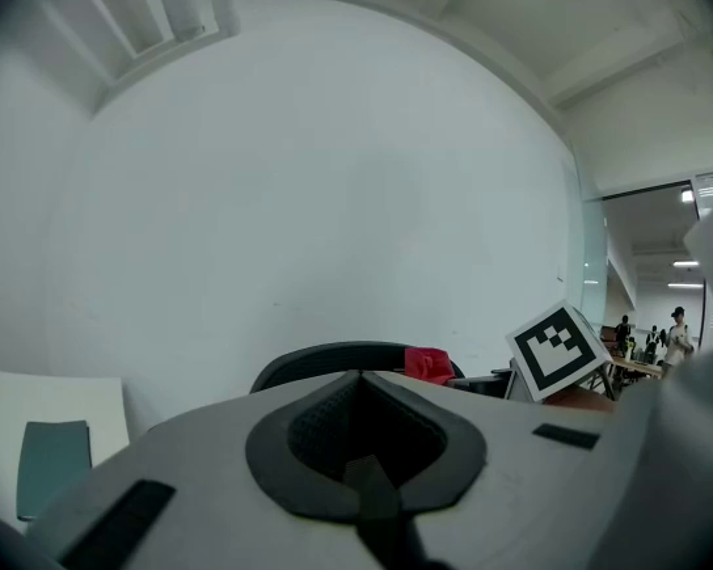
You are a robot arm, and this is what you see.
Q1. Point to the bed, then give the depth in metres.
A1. I can't see the bed here.

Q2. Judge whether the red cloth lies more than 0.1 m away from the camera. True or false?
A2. true

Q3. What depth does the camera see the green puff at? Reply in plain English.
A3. I can't spot any green puff.

